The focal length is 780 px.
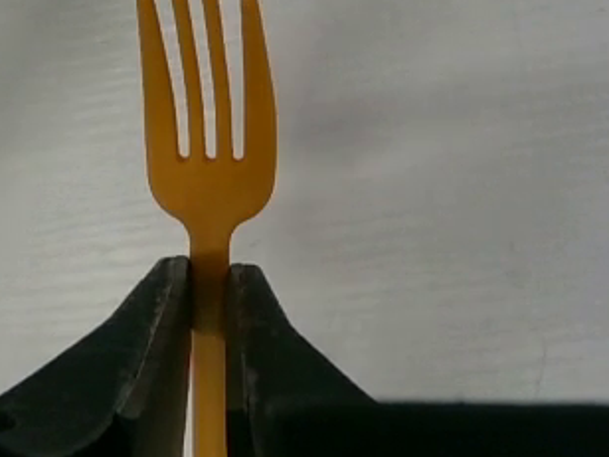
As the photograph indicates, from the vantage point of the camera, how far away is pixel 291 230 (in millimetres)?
177

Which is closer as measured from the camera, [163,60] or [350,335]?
[163,60]

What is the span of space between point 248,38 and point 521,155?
6.8 centimetres

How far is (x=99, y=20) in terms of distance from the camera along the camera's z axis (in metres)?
0.156

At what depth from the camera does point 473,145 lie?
0.542ft

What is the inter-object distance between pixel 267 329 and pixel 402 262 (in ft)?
0.250

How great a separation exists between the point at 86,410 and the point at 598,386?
148 mm

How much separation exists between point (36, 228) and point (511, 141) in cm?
10.9

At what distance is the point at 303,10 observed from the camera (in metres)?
0.154

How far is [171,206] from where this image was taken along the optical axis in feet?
0.451

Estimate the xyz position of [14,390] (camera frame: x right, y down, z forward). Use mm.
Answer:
(-33, 18, 86)

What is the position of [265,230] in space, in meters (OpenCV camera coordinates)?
(-0.009, 0.000, 0.177)

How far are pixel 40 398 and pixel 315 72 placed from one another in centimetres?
9.8

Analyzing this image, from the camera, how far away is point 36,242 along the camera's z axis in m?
0.182

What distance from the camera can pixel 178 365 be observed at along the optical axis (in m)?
0.132

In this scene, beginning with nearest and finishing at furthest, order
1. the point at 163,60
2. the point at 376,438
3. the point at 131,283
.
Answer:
the point at 376,438, the point at 163,60, the point at 131,283

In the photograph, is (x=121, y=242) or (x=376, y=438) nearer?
(x=376, y=438)

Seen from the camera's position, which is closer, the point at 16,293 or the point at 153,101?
the point at 153,101

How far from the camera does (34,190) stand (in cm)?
17.6

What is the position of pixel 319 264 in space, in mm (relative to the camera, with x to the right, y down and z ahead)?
(3, 8, 180)

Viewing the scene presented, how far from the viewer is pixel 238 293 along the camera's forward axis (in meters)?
0.122

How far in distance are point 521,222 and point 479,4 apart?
0.049 meters

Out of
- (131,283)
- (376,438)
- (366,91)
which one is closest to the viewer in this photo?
(376,438)
